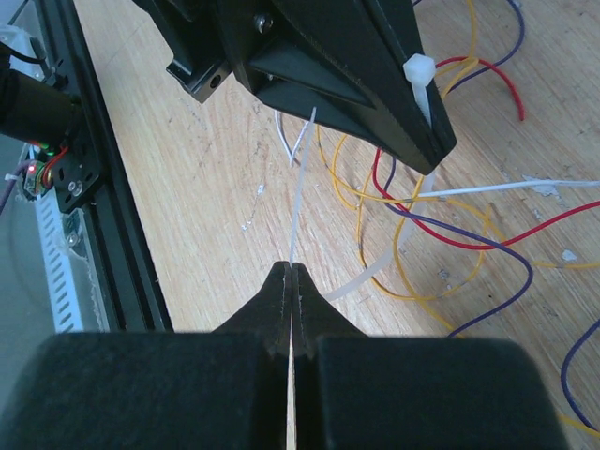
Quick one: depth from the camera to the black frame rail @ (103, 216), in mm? About 341 millimetres
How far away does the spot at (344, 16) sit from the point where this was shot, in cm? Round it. About 10 centimetres
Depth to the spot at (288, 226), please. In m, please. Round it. About 0.24 metres
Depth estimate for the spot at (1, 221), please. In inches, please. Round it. About 17 inches
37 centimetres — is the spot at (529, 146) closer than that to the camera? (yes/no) Yes
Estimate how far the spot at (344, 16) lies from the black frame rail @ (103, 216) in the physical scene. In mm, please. About 316 millimetres
